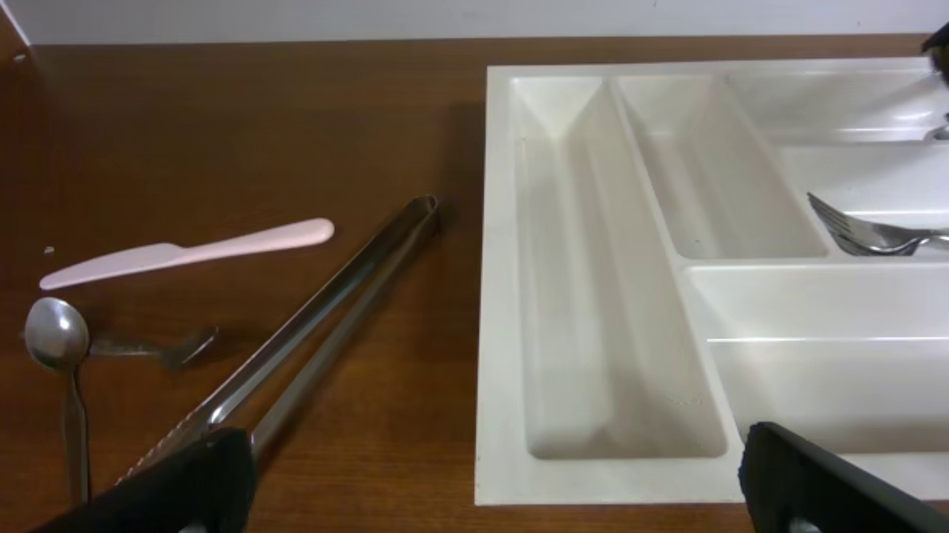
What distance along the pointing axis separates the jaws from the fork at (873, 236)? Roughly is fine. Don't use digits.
two hundred thirty-one millimetres
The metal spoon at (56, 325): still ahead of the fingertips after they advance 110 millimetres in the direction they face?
yep
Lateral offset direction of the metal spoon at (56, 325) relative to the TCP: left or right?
left
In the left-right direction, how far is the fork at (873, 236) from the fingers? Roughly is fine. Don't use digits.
right by two hundred thirty-six millimetres
